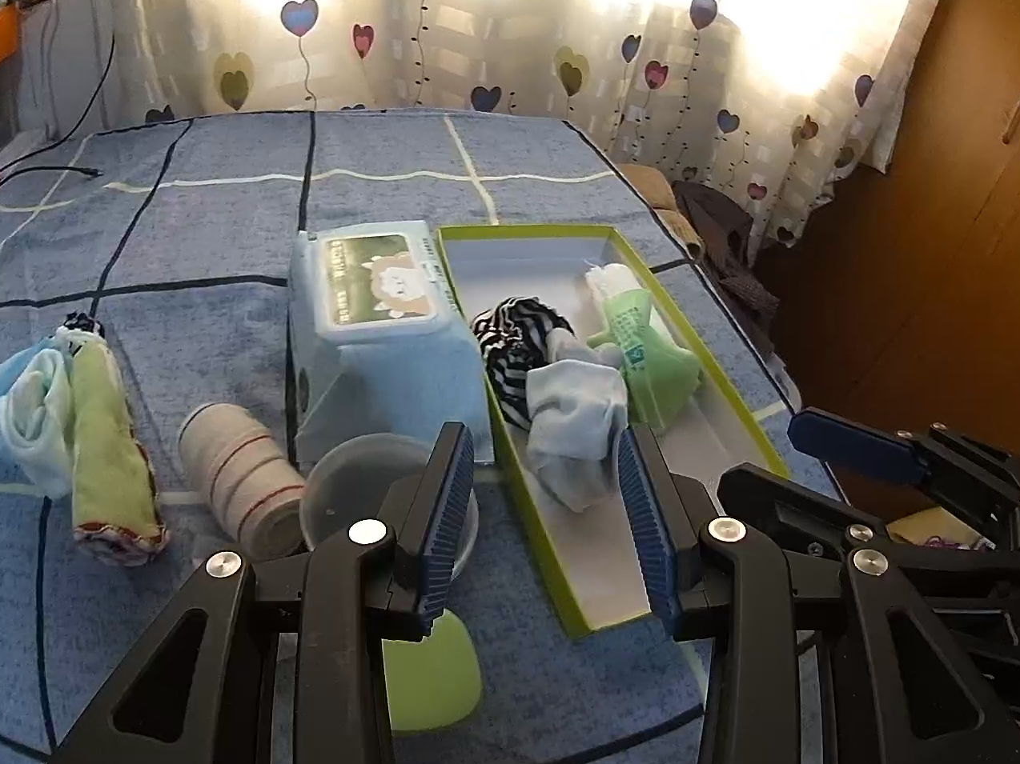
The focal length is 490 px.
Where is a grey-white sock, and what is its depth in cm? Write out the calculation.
Pixel: (577, 415)
Endpoints: (573, 512), (578, 359)
Span in the image = √((578 − 573)² + (512 − 359)²) = 153 px
Actual span ≈ 8.2 cm
Distance from the camera = focal length × actual span ÷ span in the image = 490 × 8.2 ÷ 153 = 26.3 cm
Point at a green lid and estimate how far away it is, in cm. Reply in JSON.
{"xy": [433, 672], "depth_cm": 13.1}
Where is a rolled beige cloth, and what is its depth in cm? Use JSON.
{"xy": [241, 479], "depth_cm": 17.1}
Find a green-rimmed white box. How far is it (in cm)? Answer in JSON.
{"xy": [737, 439], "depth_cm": 29.6}
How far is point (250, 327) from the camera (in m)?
0.277
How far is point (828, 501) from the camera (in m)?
0.115
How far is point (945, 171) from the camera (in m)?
0.677
